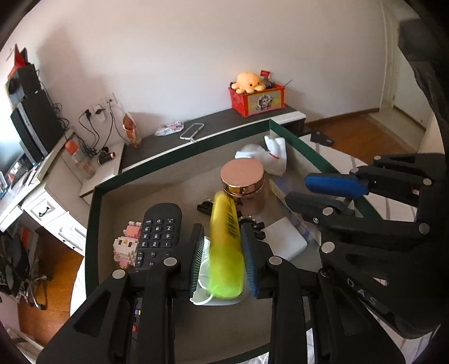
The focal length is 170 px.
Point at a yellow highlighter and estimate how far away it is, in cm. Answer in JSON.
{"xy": [226, 266], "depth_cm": 8.7}
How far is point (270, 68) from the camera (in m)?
1.025
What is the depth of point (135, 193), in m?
0.227
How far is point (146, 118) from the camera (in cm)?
99.3
